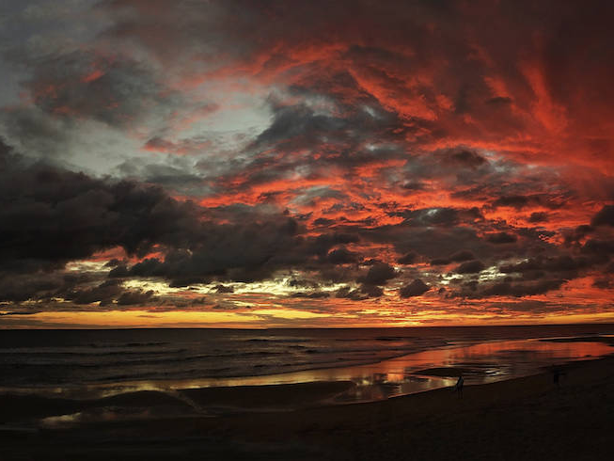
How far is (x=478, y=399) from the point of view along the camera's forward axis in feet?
88.7

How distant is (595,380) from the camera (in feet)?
86.0

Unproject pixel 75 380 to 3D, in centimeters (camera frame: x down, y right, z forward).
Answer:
(1159, -1747, 4838)

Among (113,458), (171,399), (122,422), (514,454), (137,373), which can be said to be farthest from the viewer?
(137,373)

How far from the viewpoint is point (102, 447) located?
71.1 feet

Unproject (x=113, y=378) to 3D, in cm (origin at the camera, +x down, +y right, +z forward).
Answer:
(1177, -1502, 4944)

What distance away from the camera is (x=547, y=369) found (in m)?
43.4

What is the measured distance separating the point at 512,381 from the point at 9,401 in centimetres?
2799

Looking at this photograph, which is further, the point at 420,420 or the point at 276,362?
the point at 276,362

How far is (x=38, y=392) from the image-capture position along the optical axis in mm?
39877

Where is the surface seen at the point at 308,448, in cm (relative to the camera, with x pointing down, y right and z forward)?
(720, 12, 1996)

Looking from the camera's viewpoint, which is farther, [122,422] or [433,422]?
[122,422]

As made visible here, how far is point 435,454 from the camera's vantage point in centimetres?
1754

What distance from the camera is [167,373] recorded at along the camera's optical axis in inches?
2111

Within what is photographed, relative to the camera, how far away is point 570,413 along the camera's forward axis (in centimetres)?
2089

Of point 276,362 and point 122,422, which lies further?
point 276,362

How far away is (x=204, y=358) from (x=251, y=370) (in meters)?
19.5

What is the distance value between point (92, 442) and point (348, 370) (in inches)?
1283

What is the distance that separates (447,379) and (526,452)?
25.1m

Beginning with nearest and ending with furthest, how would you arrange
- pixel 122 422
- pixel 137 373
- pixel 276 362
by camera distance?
pixel 122 422 < pixel 137 373 < pixel 276 362

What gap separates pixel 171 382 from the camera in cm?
4484

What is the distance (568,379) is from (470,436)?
45.5 ft

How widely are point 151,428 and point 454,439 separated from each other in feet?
41.1
